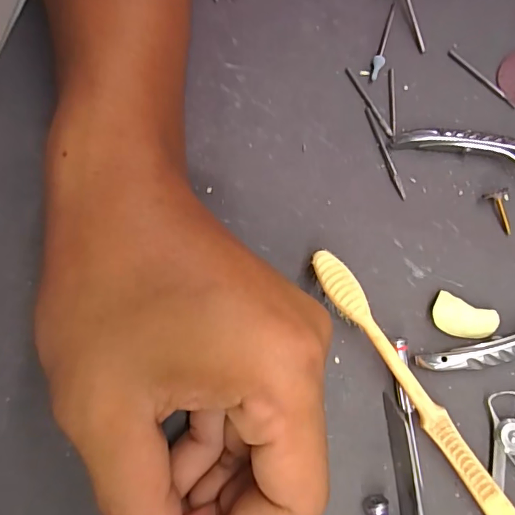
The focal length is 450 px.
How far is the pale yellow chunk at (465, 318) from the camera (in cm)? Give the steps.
Edge pixels: (431, 307), (496, 331)
True size: about 2.9 cm
Apparent size = sqrt((496 - 431)^2 + (331 - 307)^2) = 69 px
Depth = focal length * true size / apparent size = 450 * 2.9 / 69 = 18.9 cm
